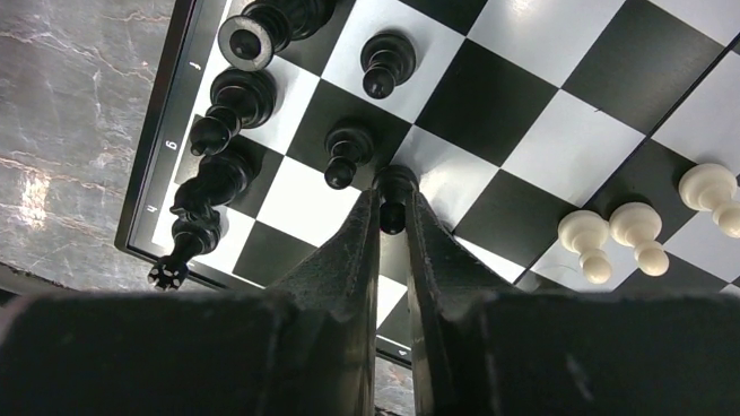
Prompt: Asked to hand over the right-hand one of the two as seen in the picture, which would you give, the black pawn @ x=389, y=60 or the white pawn @ x=708, y=183?
Response: The white pawn.

Prompt: If the robot exchanged the positions of the black pawn @ x=389, y=60 and the white pawn @ x=708, y=183, would the white pawn @ x=708, y=183 appear on the right or left of the black pawn @ x=389, y=60?
Response: Left.

Prompt: Would someone who claims the chessboard @ x=645, y=43 lies right of the image centre be mistaken?
Response: No.

